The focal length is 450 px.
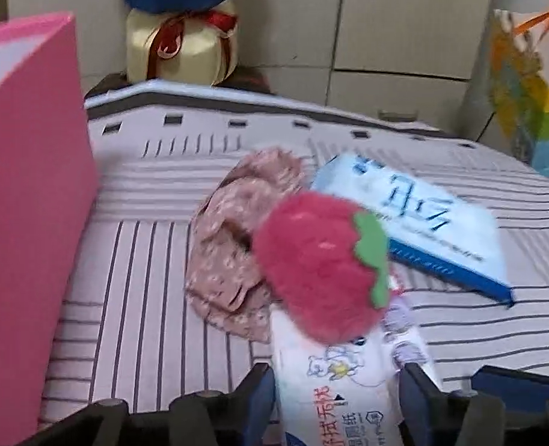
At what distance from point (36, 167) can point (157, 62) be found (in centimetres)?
56.6

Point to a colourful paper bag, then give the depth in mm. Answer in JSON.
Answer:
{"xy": [545, 96], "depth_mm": 529}

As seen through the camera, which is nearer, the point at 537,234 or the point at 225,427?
the point at 225,427

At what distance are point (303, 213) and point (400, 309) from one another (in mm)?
67

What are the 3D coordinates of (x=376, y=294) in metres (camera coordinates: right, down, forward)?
(0.036, 0.025, 0.158)

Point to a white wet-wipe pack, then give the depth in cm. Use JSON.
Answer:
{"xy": [340, 415], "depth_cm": 14.9}

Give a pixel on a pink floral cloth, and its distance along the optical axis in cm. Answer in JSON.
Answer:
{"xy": [231, 234], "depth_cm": 20.2}

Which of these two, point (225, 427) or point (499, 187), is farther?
point (499, 187)

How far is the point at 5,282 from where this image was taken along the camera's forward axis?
0.14m

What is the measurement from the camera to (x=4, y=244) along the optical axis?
0.465ft

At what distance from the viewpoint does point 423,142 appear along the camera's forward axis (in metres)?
0.38

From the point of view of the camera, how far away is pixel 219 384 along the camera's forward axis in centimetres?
17.8

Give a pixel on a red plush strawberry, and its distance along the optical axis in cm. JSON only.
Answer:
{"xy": [321, 270], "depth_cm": 16.1}

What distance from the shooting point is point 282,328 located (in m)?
0.18

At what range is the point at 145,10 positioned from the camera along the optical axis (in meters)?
0.62

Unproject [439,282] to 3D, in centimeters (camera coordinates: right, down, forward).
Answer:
(8.9, 3.1, 23.1)

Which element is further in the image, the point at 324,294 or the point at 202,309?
the point at 202,309

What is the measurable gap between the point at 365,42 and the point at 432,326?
85.0 cm

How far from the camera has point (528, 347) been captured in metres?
0.20

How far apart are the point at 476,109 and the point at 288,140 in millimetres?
830

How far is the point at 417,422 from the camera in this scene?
10.8cm
